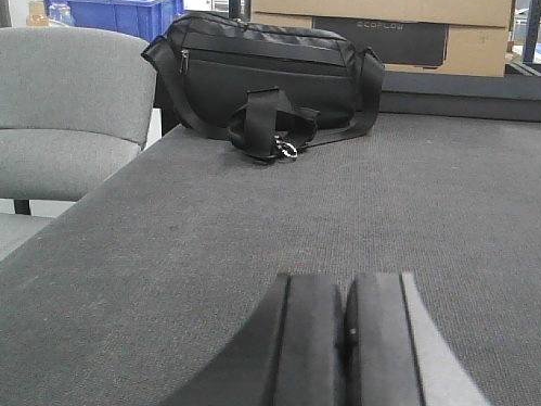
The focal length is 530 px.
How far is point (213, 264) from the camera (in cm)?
44.0
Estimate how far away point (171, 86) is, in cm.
76.9
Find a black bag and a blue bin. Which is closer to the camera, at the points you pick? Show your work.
Black bag: pixel (244, 83), depth ≈ 77.7 cm
Blue bin: pixel (141, 12), depth ≈ 142.3 cm
Comparison: 77.7 < 142.3
Closer to the camera: black bag
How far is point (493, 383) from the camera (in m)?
0.327
